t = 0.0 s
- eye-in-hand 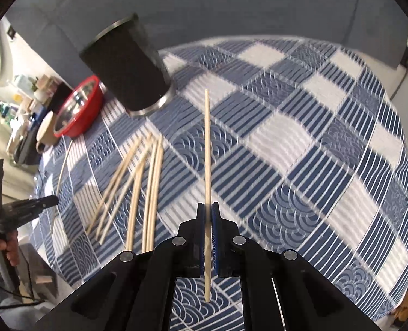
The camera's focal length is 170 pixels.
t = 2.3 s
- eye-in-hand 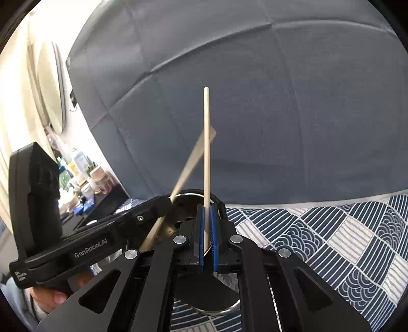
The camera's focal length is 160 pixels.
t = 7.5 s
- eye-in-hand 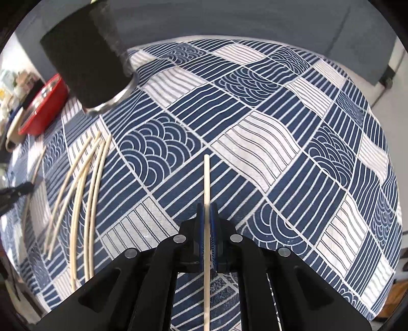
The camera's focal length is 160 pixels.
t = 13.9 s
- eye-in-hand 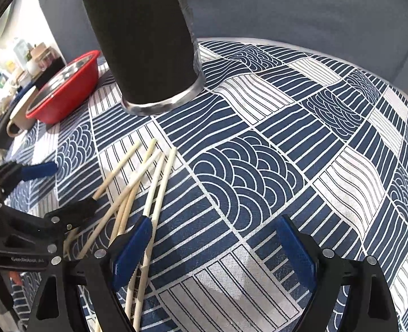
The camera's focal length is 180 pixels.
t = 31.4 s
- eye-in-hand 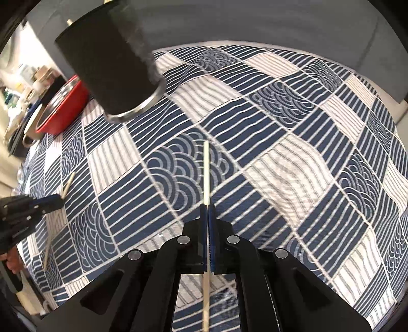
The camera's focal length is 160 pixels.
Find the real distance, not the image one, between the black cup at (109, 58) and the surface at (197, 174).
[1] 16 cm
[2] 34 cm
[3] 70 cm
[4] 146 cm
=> [1] 16 cm
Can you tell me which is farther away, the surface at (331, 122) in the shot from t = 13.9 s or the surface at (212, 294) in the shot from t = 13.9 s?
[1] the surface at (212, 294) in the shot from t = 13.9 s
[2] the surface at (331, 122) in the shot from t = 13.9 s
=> [2] the surface at (331, 122) in the shot from t = 13.9 s
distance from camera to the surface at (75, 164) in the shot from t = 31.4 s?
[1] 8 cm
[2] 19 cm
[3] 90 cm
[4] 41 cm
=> [2] 19 cm
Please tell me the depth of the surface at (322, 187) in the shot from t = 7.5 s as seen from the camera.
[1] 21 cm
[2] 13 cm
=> [2] 13 cm
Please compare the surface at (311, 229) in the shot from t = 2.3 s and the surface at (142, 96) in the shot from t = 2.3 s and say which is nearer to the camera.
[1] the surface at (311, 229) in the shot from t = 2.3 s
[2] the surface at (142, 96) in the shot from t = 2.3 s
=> [1] the surface at (311, 229) in the shot from t = 2.3 s
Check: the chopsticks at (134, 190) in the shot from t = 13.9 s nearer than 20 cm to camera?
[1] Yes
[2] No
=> [1] Yes
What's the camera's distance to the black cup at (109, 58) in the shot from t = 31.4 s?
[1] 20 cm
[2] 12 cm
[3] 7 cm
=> [2] 12 cm
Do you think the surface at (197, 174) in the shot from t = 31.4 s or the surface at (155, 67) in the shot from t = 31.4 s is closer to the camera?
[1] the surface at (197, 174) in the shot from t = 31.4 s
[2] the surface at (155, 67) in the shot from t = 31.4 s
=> [1] the surface at (197, 174) in the shot from t = 31.4 s
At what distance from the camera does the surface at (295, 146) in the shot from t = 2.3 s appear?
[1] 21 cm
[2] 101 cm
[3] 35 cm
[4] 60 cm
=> [1] 21 cm
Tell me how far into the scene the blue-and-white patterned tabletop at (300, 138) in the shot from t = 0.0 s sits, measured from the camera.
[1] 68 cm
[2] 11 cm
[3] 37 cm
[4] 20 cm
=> [4] 20 cm
